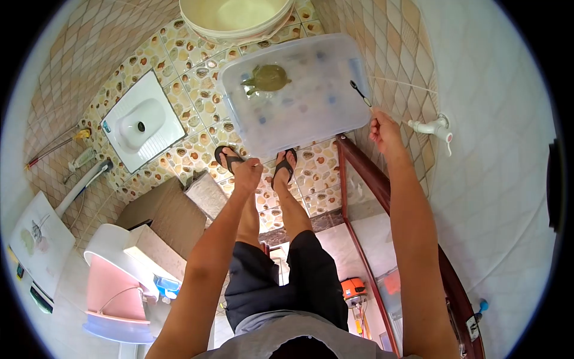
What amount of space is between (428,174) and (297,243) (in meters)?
0.470

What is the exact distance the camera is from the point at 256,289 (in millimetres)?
509

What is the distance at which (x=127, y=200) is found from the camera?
3.249 ft

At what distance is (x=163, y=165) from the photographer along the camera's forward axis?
2.929 ft

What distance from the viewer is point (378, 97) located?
0.495m

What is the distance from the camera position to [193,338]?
18.6 cm

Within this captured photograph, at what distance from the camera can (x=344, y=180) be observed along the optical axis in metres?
0.943

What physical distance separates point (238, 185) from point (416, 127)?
1.439 ft

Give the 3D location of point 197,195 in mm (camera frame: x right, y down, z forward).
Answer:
(-465, 56, 965)

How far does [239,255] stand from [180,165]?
653 mm

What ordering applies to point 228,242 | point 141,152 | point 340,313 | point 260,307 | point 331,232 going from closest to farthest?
1. point 228,242
2. point 340,313
3. point 260,307
4. point 141,152
5. point 331,232

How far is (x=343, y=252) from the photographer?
4.829 feet

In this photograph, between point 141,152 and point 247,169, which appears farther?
point 141,152

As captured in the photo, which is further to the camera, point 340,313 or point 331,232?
point 331,232

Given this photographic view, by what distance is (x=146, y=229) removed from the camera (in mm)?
573

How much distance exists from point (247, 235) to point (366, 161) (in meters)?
0.515

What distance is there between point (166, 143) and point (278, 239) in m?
0.966

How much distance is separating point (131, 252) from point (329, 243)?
1252mm

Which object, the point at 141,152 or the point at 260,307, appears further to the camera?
the point at 141,152

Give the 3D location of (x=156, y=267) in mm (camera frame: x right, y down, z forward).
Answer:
(-504, 334, 571)

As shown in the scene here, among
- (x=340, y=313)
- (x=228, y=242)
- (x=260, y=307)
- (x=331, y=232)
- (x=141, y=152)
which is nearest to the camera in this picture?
(x=228, y=242)

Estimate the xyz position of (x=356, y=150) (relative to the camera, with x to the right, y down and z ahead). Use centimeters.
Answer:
(29.7, -13.9, 67.2)

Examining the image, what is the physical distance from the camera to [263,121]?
803 millimetres
